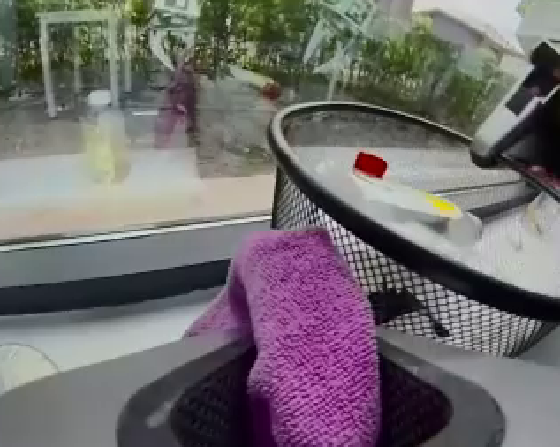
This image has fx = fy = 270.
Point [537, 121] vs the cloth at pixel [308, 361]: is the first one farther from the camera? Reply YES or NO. YES
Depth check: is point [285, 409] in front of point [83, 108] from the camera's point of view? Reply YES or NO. YES
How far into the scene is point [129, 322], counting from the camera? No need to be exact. ~28 centimetres
